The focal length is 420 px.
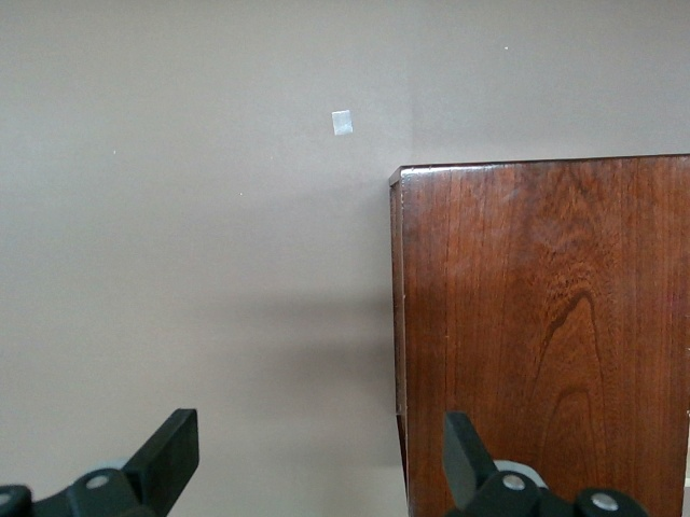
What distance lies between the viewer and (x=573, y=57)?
52.4 cm

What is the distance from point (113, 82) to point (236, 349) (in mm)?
395

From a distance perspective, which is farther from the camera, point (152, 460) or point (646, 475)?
point (646, 475)

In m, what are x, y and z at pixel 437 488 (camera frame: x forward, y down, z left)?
(0.392, 0.213, -0.084)

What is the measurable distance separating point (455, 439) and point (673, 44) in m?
0.63

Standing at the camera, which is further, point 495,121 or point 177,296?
point 177,296

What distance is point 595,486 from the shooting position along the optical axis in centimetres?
38.8

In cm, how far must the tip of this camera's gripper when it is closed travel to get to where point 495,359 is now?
25.1

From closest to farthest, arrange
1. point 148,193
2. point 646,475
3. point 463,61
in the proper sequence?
point 646,475, point 463,61, point 148,193

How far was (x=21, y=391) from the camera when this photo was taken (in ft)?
2.02

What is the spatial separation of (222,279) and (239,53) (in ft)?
0.98

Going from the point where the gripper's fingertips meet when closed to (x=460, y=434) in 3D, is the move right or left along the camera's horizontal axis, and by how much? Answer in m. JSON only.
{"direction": "right", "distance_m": 0.045}

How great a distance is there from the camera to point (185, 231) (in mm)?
573

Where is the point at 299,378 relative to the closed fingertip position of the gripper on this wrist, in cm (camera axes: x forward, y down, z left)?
(43.3, 10.3, 6.0)

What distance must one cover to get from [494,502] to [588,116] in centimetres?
57.1

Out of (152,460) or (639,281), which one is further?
(639,281)

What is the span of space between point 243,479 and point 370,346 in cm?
28.5

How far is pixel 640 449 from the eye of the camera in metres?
0.38

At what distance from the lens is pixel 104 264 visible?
58.4 centimetres

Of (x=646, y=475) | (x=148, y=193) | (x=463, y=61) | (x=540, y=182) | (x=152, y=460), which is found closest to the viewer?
(x=152, y=460)

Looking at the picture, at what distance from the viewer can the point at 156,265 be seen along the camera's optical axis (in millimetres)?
582

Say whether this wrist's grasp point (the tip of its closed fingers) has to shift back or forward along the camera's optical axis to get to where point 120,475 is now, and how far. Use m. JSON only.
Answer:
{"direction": "back", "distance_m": 0.055}

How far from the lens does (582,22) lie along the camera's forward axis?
1.696 ft

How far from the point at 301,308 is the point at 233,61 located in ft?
1.11

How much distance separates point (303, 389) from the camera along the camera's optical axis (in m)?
0.60

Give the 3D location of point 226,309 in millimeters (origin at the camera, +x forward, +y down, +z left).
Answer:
(587, 65, 171)

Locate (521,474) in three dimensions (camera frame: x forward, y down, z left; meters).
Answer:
(0.116, 0.059, -0.049)
